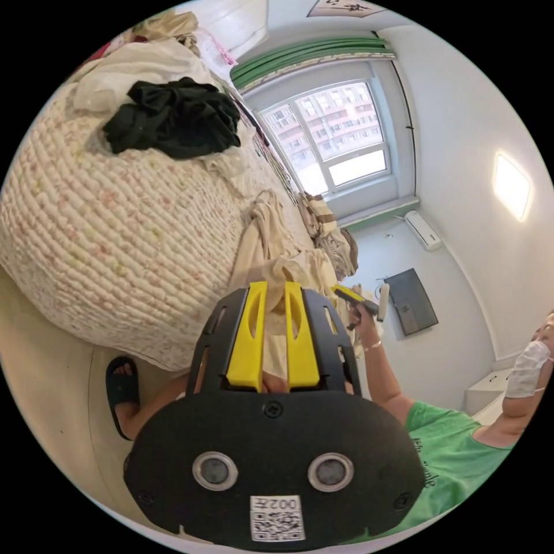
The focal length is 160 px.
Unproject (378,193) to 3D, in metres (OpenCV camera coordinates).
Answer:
(1.797, -1.623, 2.392)

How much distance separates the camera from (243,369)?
2.53 inches

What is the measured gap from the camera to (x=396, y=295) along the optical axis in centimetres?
201.5

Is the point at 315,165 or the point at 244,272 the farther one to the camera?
the point at 315,165

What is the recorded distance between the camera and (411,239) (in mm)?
2262

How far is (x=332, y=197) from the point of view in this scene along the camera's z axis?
255.6 cm

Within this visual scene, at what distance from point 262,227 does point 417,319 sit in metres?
2.438

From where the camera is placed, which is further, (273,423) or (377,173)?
(377,173)

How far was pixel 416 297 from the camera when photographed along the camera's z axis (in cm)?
182.4

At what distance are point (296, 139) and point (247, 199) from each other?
244.0cm

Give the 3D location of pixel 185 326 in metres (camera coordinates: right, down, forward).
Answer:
(-0.099, 0.046, 0.154)

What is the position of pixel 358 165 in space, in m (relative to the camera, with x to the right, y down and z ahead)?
(1.338, -1.998, 2.164)

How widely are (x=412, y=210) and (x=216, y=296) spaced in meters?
3.746

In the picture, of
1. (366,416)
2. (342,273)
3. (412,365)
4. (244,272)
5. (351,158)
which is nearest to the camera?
(366,416)

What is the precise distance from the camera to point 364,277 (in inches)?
97.42

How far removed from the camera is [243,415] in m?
0.043

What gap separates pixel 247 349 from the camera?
73 millimetres

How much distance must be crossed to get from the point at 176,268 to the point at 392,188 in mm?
3497

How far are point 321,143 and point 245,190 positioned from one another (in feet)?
8.478

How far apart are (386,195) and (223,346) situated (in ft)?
11.511

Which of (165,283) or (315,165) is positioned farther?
(315,165)

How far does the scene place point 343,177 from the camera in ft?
7.789

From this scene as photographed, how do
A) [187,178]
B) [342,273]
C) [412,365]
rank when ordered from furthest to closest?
[412,365] > [342,273] > [187,178]
